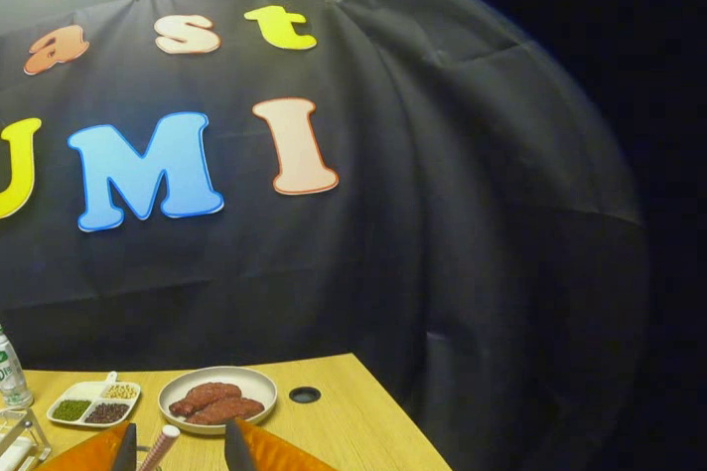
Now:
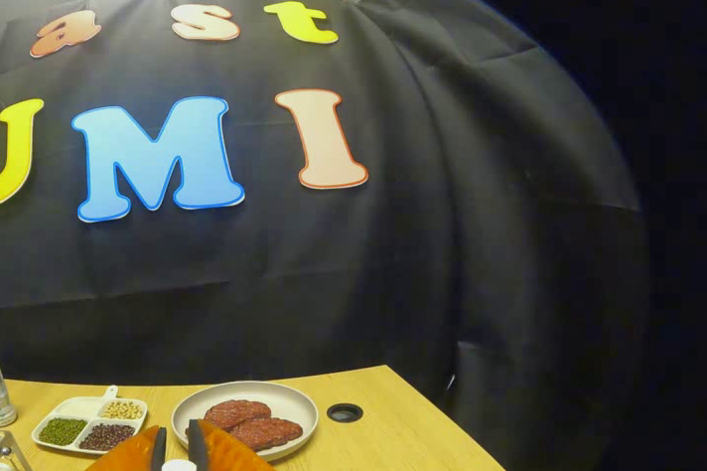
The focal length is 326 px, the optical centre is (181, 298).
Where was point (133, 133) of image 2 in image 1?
[123, 150]
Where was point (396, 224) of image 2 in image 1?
[367, 224]
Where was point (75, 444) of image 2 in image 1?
[82, 420]
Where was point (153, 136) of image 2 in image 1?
[141, 152]
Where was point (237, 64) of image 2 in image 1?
[218, 76]
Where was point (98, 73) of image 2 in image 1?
[89, 90]
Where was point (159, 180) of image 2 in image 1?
[147, 192]
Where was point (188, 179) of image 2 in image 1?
[173, 190]
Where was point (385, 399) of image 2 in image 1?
[342, 384]
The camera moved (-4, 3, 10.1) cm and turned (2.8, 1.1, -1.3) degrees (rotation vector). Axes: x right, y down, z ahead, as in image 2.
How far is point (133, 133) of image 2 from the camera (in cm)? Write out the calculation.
Match in image 1: (123, 150)
Lens distortion: too large to triangulate
Depth ≈ 60.9 cm
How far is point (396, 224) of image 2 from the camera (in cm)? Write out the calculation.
Match in image 1: (367, 224)
Lens distortion: too large to triangulate
Depth ≈ 59.9 cm
